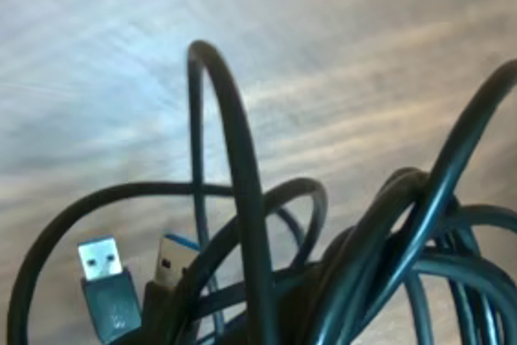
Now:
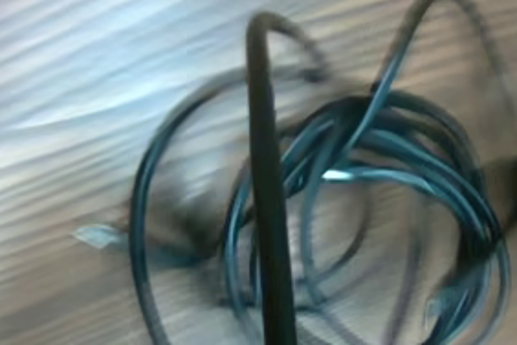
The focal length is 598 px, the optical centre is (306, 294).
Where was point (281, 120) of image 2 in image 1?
hidden
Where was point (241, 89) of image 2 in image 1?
hidden
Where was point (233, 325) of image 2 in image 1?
out of view
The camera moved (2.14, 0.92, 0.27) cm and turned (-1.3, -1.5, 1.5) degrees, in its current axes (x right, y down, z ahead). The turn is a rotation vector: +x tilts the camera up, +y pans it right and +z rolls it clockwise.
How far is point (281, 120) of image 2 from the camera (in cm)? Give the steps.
In image 1: hidden, so can't triangulate
Depth by eye: about 28.9 cm
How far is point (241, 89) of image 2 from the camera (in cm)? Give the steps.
In image 1: hidden, so can't triangulate
Depth by eye: about 28.1 cm
